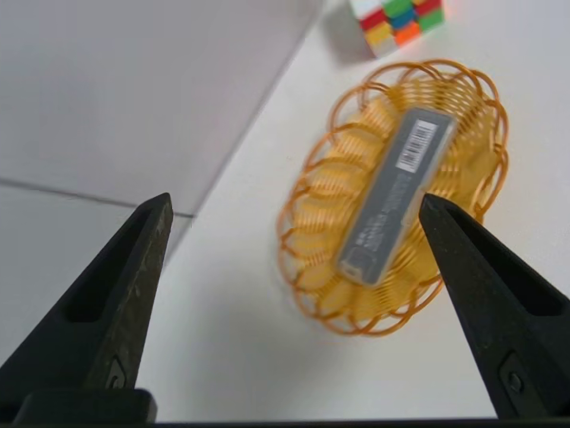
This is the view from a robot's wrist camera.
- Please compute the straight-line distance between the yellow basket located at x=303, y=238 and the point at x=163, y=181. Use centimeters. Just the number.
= 13.3
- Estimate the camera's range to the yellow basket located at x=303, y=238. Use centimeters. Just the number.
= 27.6
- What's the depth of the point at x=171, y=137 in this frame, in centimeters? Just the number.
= 30.1
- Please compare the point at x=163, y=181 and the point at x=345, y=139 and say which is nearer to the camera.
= point at x=345, y=139
